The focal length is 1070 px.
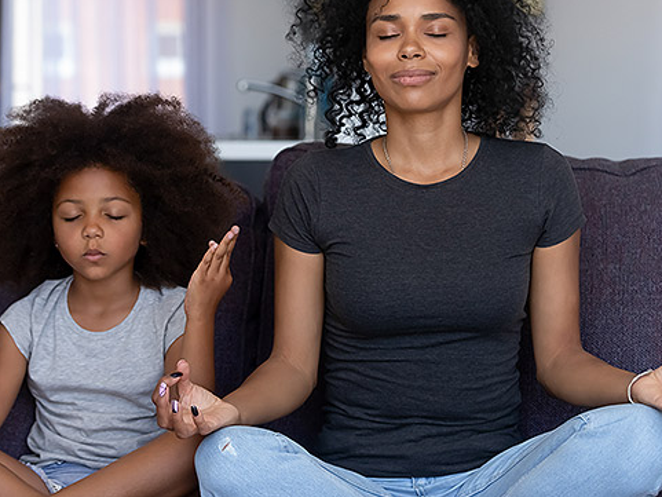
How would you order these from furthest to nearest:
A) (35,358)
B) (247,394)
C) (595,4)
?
1. (595,4)
2. (35,358)
3. (247,394)

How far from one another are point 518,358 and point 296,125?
2945 mm

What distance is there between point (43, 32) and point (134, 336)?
4007mm

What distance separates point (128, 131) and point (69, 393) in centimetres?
46

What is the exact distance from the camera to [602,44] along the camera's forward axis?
5223 mm

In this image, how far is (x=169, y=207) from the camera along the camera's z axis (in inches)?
73.3

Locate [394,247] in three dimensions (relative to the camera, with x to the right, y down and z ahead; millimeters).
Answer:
(95, -2, 1624)

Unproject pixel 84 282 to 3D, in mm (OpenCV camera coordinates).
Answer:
(-423, 59, 1837)

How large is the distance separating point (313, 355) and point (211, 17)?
427 centimetres

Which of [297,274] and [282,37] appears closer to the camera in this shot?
[297,274]

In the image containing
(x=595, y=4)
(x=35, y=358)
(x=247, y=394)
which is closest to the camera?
(x=247, y=394)

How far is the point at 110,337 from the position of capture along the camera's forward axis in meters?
1.80

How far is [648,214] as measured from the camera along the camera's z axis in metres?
1.77

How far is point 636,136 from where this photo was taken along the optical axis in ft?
17.2

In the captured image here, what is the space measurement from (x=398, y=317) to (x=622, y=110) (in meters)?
3.94

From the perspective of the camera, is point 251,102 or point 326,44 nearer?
point 326,44

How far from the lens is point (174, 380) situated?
138 centimetres

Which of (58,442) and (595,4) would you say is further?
(595,4)

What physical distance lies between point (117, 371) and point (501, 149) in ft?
2.37

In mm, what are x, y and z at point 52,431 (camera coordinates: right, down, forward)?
(-463, 305, 1784)

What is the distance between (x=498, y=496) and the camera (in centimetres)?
145

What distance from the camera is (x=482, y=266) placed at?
1612mm

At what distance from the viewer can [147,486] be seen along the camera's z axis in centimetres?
159
